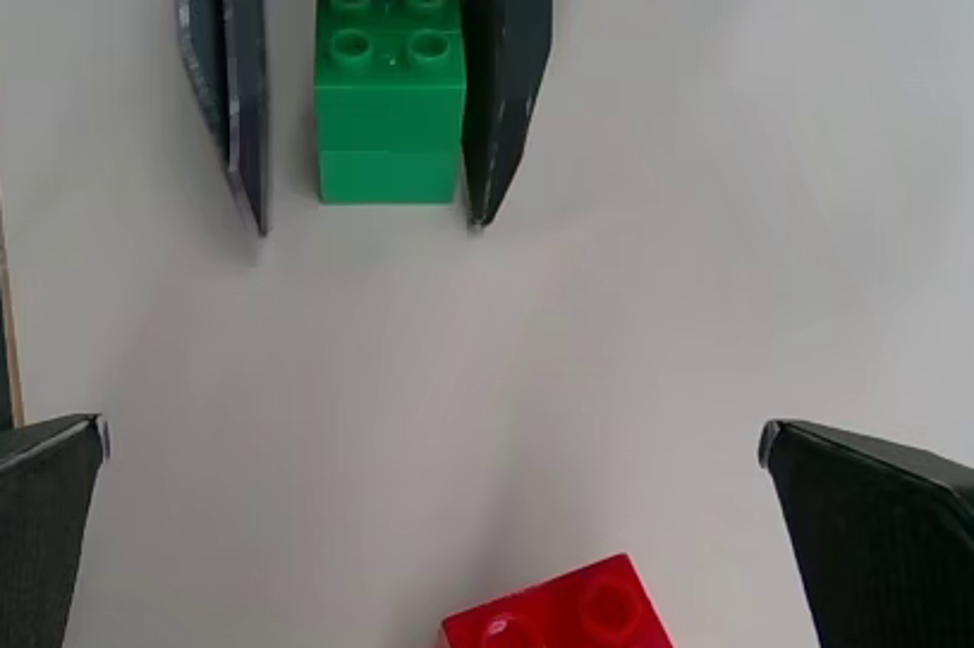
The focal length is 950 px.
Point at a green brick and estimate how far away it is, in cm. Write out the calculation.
Location: (391, 89)
Opposite edges: (314, 90), (465, 90)
Apparent size = 465 - 314 = 151 px
Physical size ≈ 3.0 cm
Depth = focal length × physical size / apparent size = 950 × 3.0 / 151 = 18.9 cm
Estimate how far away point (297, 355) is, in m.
0.198
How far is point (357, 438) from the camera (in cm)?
18.8
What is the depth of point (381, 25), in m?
0.190
